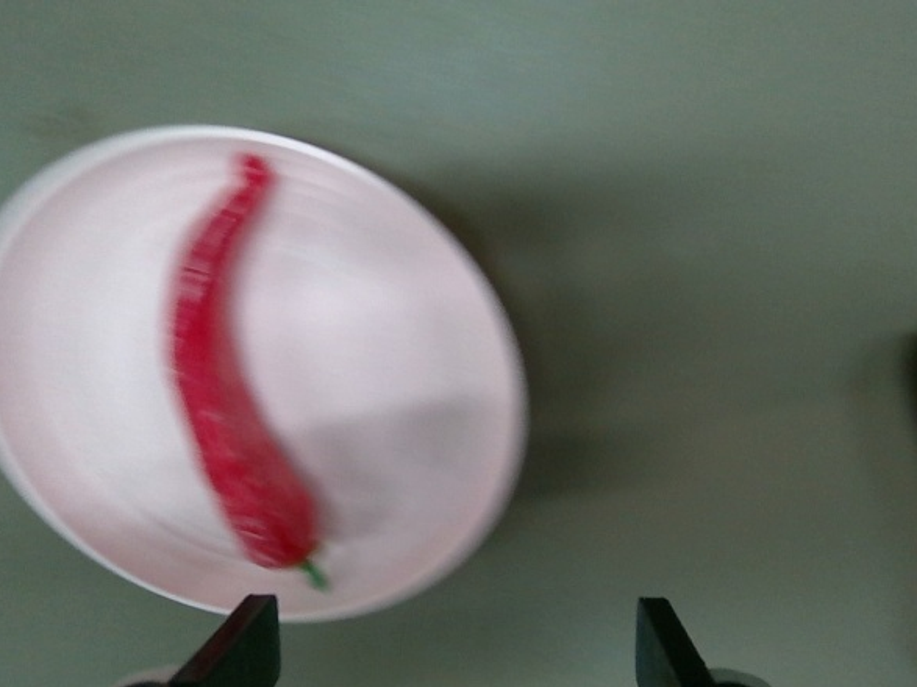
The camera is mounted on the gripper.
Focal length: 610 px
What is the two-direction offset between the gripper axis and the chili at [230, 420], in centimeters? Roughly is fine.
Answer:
9 centimeters to the left and 4 centimeters up.
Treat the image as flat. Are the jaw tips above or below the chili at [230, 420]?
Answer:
Below.
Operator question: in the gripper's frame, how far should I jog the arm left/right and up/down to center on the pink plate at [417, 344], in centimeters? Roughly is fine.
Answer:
2 centimeters to the left and 7 centimeters up.
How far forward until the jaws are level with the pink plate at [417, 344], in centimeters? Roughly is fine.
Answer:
Around 6 centimeters.
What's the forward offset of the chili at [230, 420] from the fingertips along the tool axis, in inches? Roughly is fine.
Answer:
Around 2 inches.
